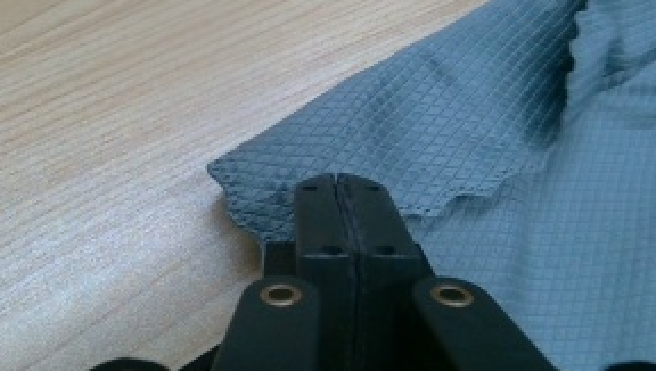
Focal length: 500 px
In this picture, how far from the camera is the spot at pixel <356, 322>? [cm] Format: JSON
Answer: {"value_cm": 7.8}
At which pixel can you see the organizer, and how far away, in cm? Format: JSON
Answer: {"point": null, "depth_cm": null}
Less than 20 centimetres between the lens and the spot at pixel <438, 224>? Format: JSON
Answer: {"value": true}
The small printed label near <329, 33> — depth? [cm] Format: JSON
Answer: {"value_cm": null}
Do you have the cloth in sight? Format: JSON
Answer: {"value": true}
